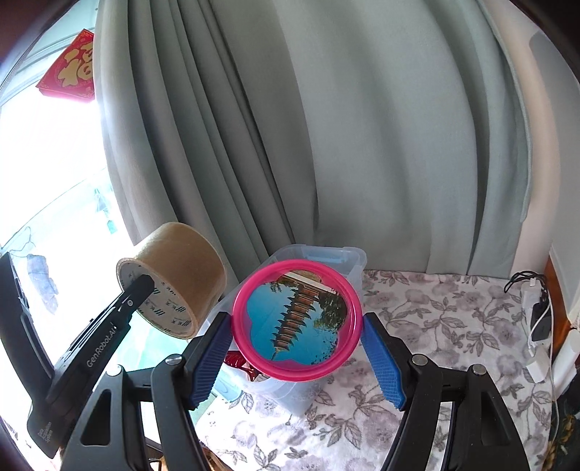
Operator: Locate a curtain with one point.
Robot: (x=326, y=145)
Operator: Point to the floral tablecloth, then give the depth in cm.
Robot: (x=453, y=326), 34.6 cm
